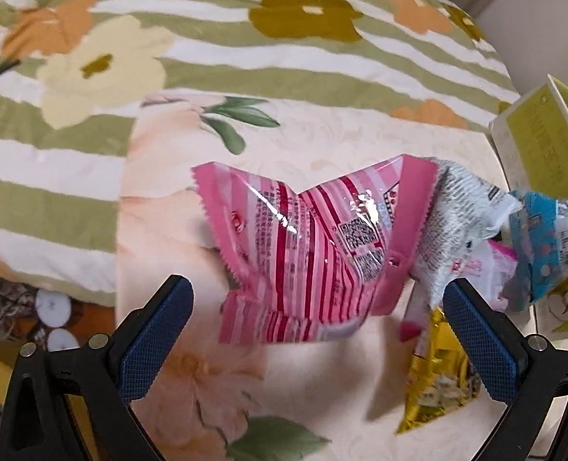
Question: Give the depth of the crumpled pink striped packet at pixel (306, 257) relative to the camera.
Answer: around 13.2 centimeters

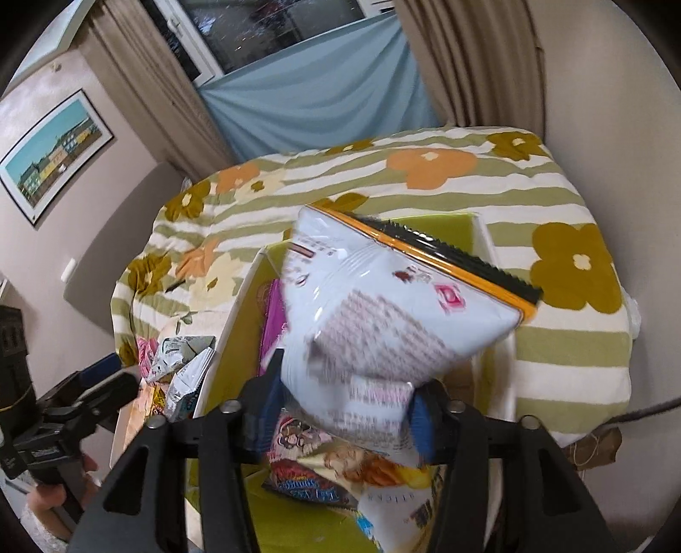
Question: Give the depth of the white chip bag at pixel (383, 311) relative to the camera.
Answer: around 8.8 centimeters

